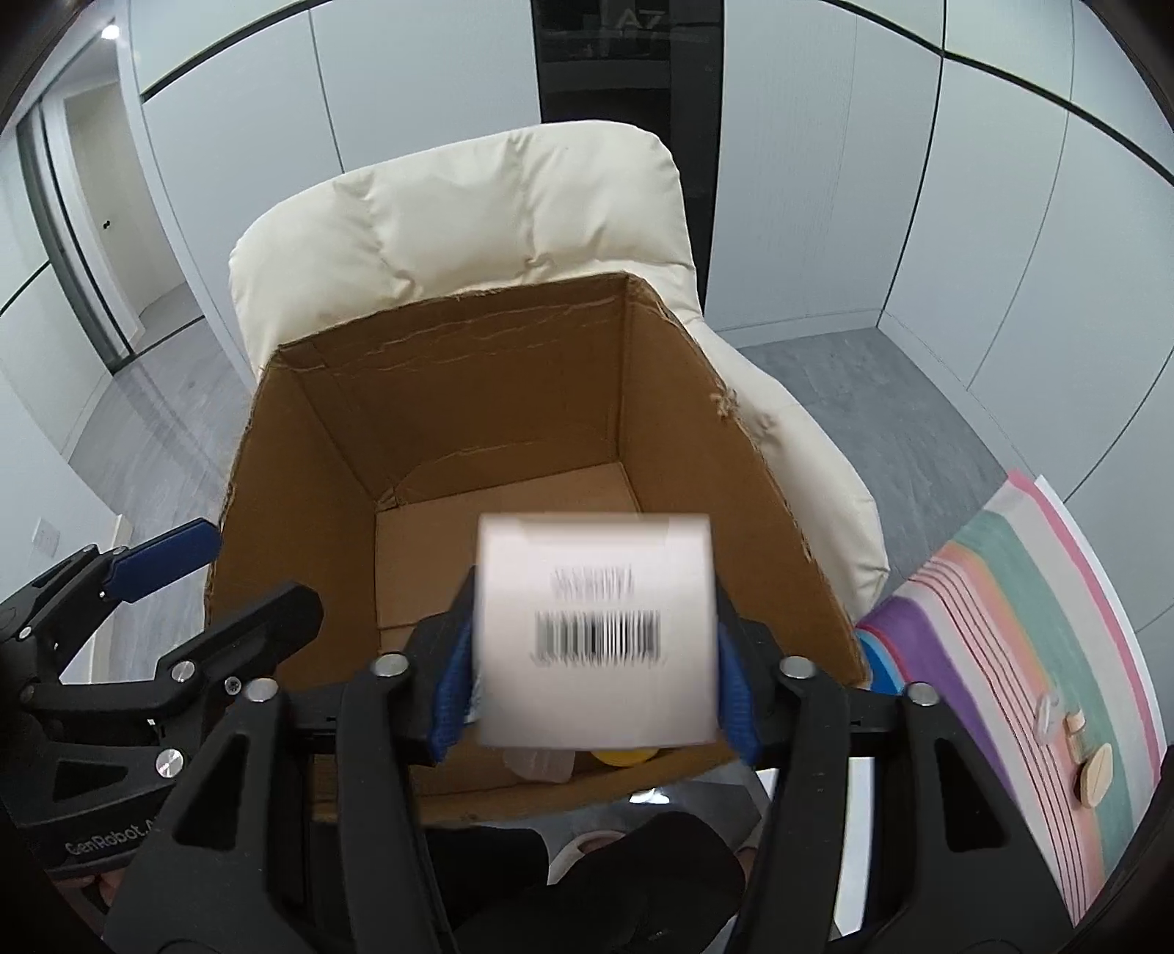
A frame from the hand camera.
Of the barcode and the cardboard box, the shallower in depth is the barcode.
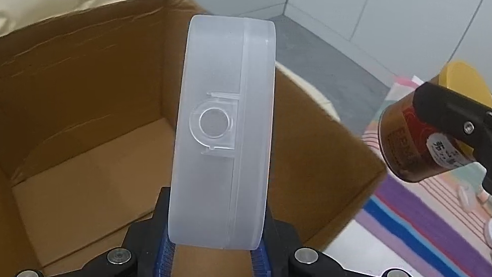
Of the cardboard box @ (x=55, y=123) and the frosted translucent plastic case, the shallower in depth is the frosted translucent plastic case.
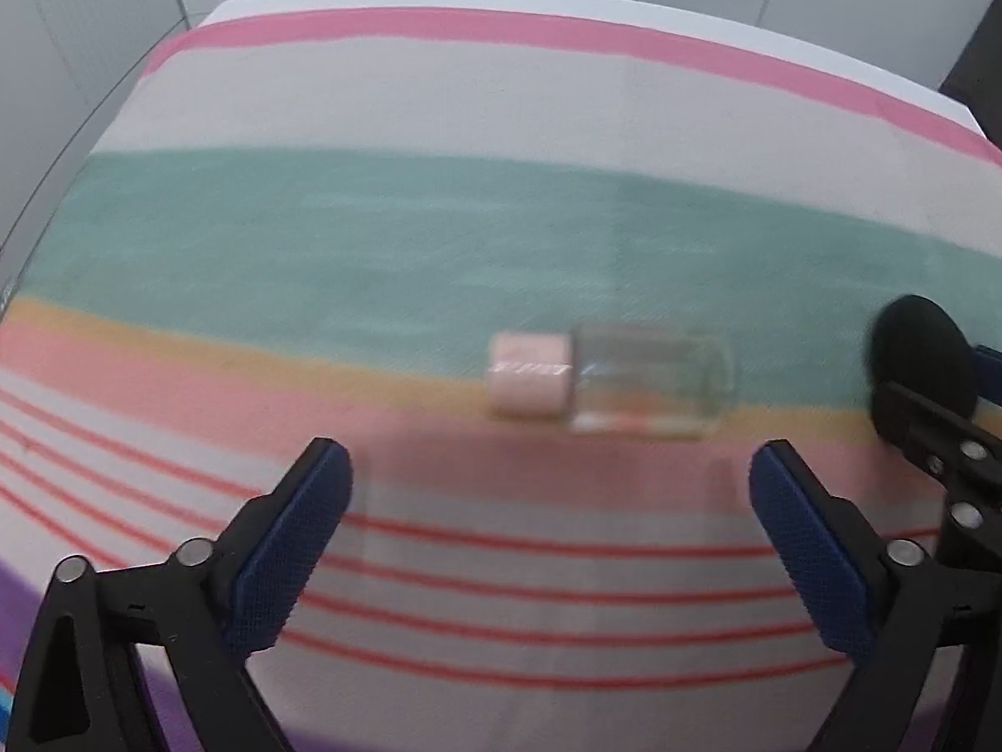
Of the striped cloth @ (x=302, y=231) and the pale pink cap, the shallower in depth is the pale pink cap.
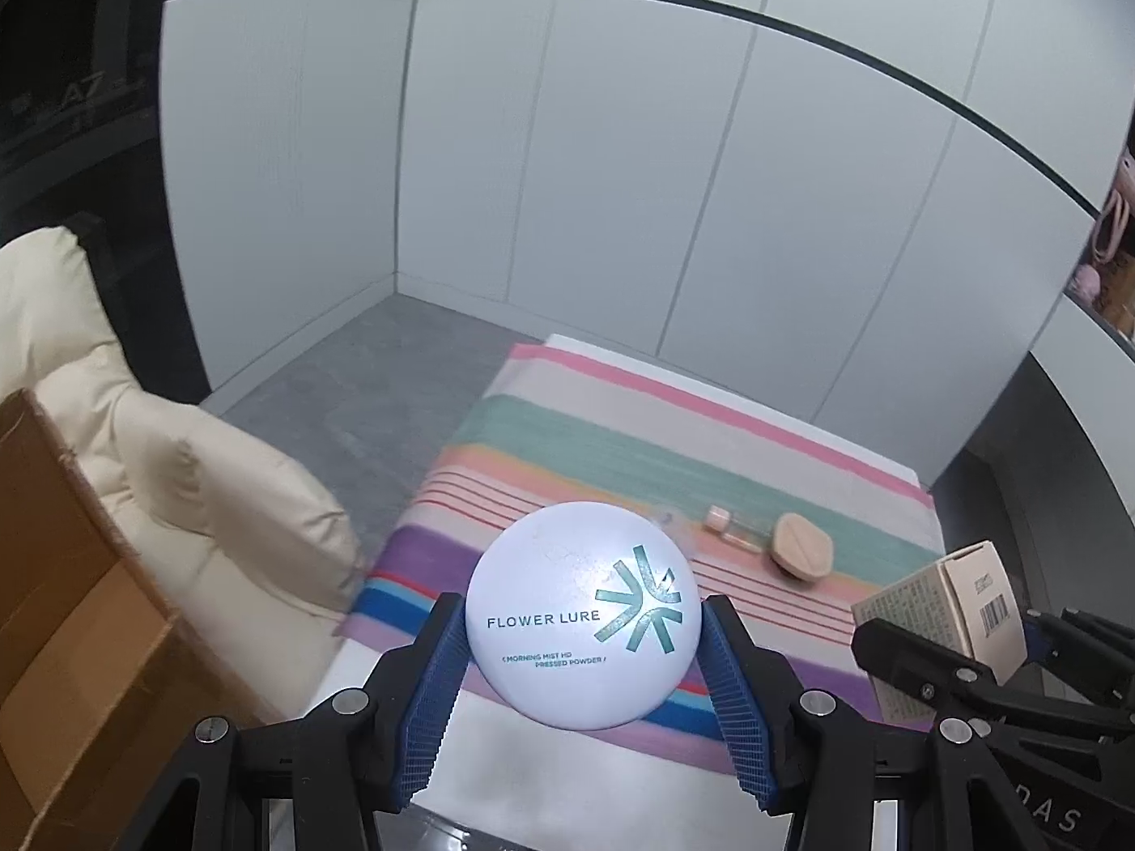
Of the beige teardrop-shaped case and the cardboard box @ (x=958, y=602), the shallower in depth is the cardboard box.
